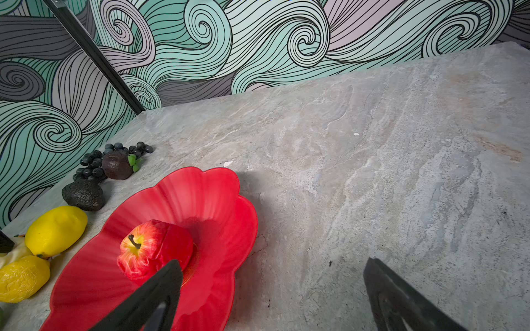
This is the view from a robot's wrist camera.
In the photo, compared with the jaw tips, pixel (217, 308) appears lower.
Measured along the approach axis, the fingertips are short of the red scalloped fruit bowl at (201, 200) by 7.0 inches.
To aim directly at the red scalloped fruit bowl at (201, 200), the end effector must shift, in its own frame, down.
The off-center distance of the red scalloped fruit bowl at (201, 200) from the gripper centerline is 4.3 inches left.
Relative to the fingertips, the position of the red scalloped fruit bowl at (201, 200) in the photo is higher.
